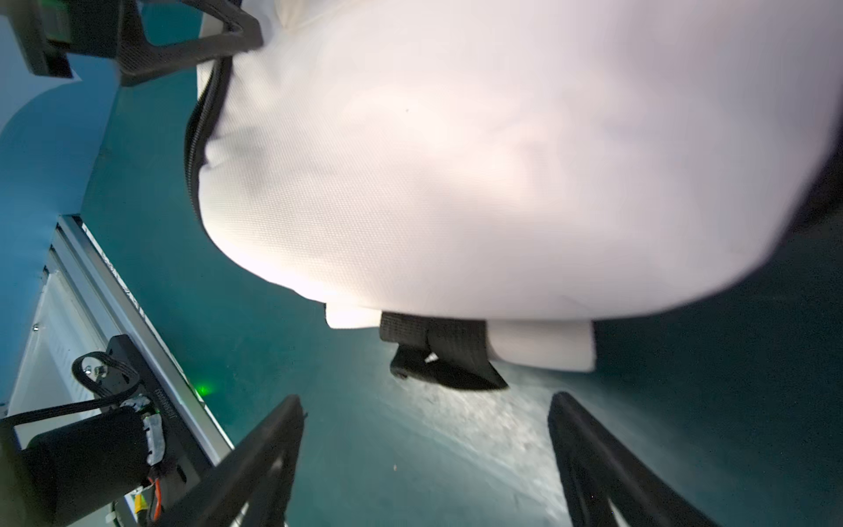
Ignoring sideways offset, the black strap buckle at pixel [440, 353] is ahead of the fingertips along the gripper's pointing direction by 30 mm.
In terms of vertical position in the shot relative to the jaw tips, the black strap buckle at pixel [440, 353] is further up.
